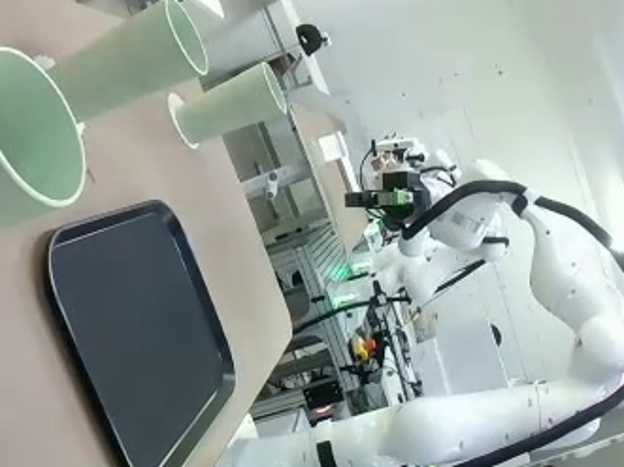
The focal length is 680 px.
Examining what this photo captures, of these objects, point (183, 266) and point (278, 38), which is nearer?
point (183, 266)

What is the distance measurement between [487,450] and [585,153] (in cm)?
436.5

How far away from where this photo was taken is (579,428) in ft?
3.279

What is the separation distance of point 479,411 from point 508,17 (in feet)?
15.450

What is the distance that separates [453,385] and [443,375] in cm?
5.5

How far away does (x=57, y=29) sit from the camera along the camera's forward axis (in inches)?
29.28

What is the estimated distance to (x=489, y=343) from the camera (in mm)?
2658

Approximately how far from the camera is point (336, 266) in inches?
122.66

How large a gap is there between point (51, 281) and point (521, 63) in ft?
16.880

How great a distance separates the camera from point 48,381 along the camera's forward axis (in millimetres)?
505

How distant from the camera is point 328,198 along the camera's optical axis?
2.550 m

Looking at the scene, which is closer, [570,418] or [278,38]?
[570,418]

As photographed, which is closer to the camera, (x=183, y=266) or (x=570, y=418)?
(x=183, y=266)

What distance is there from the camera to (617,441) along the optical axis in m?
4.666

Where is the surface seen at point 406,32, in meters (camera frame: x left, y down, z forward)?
(-0.763, -1.587, 5.241)

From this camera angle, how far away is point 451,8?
16.932 feet

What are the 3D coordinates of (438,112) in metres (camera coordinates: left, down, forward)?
(-1.000, -0.964, 5.293)

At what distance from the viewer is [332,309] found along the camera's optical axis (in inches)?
102.35

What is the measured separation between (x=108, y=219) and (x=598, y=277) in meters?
0.816

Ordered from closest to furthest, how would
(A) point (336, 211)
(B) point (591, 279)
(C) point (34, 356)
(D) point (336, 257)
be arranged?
(C) point (34, 356)
(B) point (591, 279)
(A) point (336, 211)
(D) point (336, 257)

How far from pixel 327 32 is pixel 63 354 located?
4.780 meters

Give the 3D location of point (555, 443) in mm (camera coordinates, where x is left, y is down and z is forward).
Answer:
(-397, 322, 1014)

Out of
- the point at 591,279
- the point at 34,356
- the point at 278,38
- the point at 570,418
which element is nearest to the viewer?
the point at 34,356
